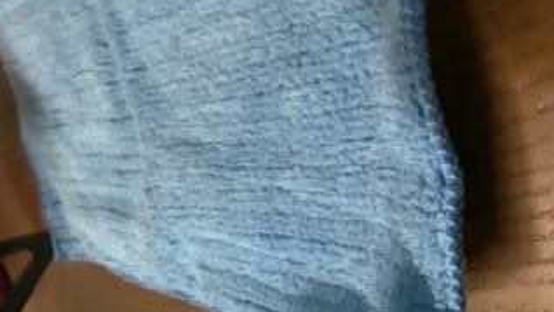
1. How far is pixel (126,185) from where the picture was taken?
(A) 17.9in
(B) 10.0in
B
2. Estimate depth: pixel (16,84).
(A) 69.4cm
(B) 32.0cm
B
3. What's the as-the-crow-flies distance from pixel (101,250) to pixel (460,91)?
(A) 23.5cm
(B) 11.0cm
A
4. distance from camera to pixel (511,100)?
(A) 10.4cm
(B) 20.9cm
A
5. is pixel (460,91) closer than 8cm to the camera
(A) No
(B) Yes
A
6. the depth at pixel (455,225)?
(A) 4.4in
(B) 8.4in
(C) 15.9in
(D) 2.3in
A
